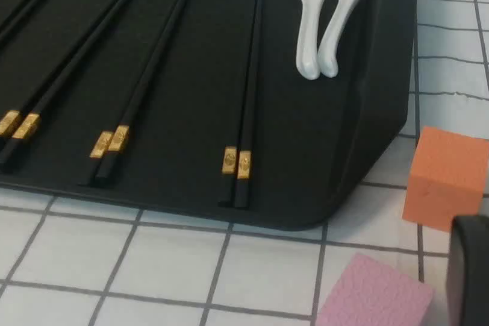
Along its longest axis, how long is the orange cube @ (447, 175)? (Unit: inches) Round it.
2 in.
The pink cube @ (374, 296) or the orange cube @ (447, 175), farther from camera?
The orange cube.
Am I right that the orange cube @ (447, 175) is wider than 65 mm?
No.
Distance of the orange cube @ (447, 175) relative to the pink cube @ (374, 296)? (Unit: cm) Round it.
7 cm.
